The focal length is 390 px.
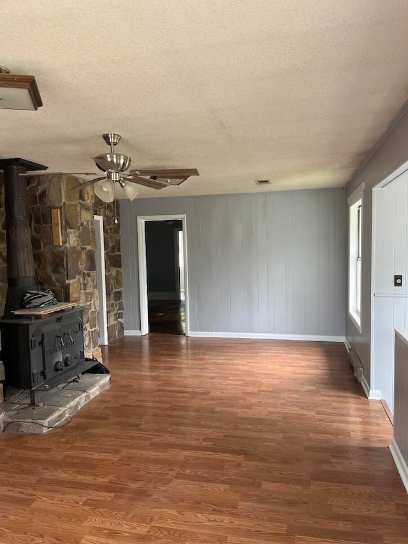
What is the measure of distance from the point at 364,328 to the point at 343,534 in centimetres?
242

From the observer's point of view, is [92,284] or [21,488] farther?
[92,284]

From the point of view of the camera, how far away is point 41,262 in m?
4.22

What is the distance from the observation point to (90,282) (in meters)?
4.64

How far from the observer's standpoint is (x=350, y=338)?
17.5 ft

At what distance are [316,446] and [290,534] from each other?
0.94 metres

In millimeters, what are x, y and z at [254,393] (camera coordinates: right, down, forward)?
(511, 1227, 3898)

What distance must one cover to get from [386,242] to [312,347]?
2.44 m

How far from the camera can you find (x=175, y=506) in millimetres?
2238

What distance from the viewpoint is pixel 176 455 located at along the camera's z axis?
2785 mm

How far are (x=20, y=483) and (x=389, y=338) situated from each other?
3206 millimetres

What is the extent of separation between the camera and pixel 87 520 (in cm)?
214

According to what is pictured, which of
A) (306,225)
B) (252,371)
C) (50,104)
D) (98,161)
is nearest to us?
(50,104)

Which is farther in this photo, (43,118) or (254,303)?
(254,303)

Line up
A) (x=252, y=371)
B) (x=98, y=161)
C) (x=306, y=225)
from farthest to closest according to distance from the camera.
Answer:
1. (x=306, y=225)
2. (x=252, y=371)
3. (x=98, y=161)

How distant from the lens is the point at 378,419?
3287 millimetres

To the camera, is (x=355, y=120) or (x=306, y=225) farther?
(x=306, y=225)

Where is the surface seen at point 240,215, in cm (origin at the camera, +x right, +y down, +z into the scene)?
(58, -89, 607)

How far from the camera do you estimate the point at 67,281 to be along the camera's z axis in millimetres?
4176

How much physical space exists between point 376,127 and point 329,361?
3079 mm

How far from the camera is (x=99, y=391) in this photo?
4.00 metres

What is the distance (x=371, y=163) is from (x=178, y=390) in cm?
293

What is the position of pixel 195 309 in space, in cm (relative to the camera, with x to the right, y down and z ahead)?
(-14, 62, 640)
